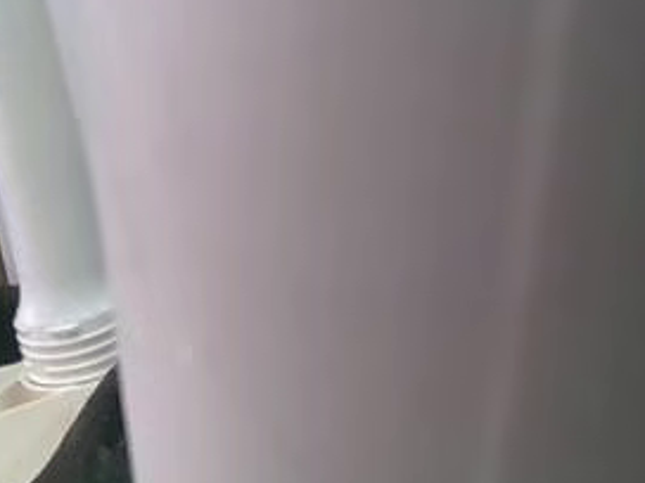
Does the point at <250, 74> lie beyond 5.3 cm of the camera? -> Yes.
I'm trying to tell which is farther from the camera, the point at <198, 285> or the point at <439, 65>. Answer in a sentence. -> The point at <198, 285> is further away.
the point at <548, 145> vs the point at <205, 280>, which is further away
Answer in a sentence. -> That would be the point at <205, 280>.
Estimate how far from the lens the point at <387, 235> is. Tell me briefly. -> Estimated at 6.8 cm.
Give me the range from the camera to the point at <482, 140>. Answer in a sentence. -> Its depth is about 6.2 cm.
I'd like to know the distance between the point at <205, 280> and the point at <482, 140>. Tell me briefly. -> About 3.3 cm.
